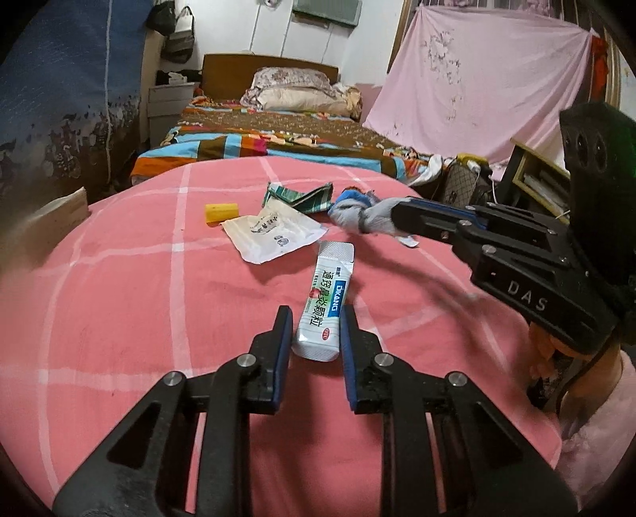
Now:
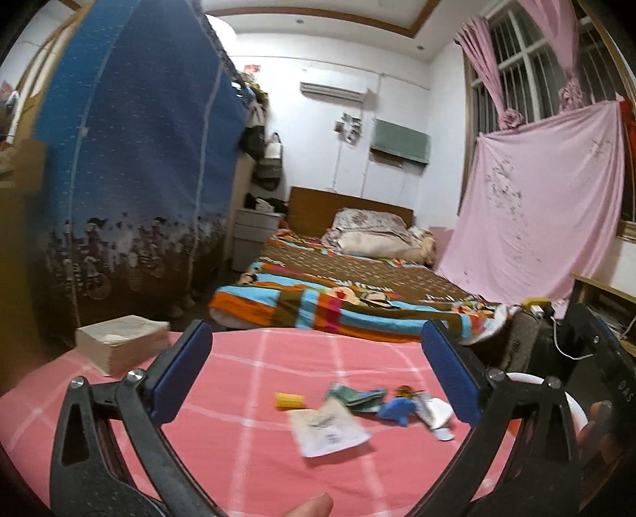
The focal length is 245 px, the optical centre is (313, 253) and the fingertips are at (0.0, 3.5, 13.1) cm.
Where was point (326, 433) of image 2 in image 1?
[272, 236]
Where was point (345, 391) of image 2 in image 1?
[286, 192]
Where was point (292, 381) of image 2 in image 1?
[224, 198]
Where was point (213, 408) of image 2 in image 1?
[135, 244]
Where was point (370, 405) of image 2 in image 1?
[317, 203]
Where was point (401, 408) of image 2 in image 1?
[354, 201]
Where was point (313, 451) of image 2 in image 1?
[260, 257]
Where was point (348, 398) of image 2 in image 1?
[291, 199]
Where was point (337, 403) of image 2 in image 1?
[280, 202]
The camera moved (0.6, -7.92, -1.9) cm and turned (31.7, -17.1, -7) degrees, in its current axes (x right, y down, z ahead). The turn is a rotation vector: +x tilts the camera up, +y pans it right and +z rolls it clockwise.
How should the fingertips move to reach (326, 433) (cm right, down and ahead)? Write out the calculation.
In image 1: (272, 236)
Lens distortion: too large to triangulate
Depth by eye: about 17.5 cm
Right of the camera: about 1.1 cm
Down from the camera: about 16.0 cm
Offset = (right, down, depth) - fingertips = (1.1, 16.0, 17.5) - (0.0, 3.5, 13.1) = (1.1, 12.5, 4.4) cm
Would the fingertips close on that exact spot? no
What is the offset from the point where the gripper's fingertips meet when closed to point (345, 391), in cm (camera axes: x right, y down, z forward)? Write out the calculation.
In image 1: (286, 192)
Lens distortion: too large to triangulate
Depth by eye: about 22.9 cm
Right of the camera: about 3.3 cm
Down from the camera: about 14.7 cm
Offset = (right, down, depth) - fingertips = (3.3, 14.7, 22.9) - (0.0, 3.5, 13.1) = (3.3, 11.2, 9.8) cm
Would the fingertips close on that exact spot? no
